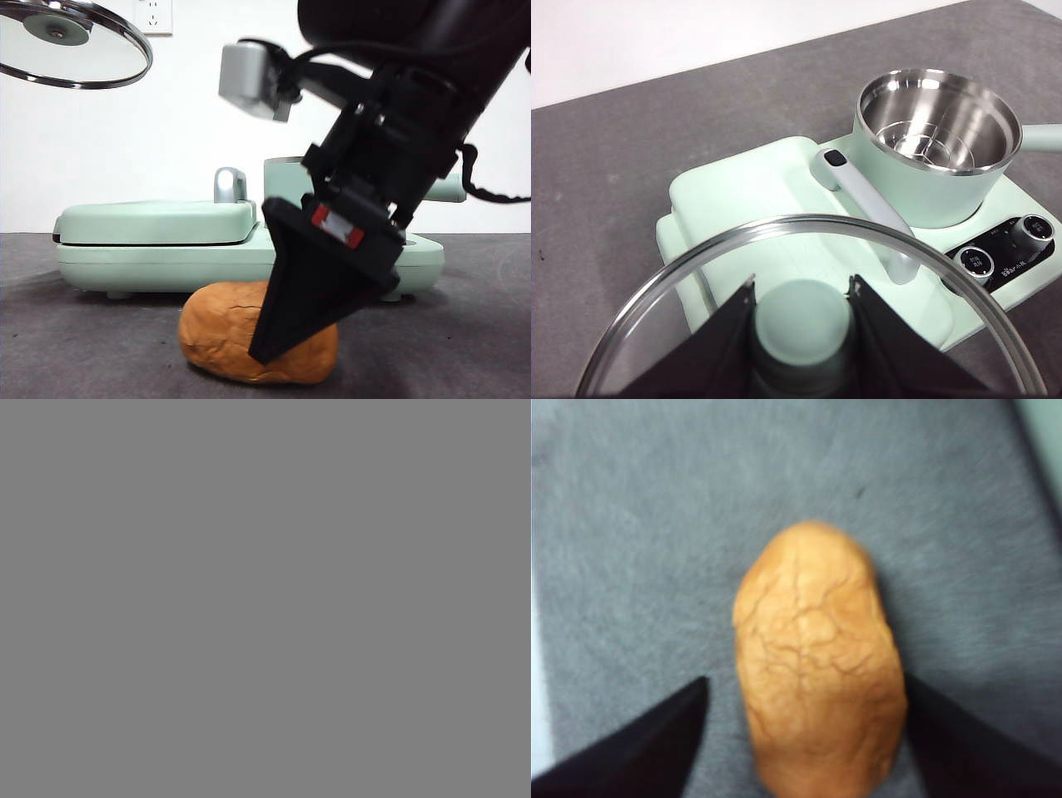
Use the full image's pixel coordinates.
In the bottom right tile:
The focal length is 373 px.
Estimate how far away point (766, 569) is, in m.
0.119
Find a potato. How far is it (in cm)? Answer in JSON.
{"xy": [818, 666], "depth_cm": 10.6}
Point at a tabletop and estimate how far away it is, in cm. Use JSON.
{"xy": [631, 549], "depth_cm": 15.9}
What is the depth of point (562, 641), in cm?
15.1
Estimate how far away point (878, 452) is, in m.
0.169
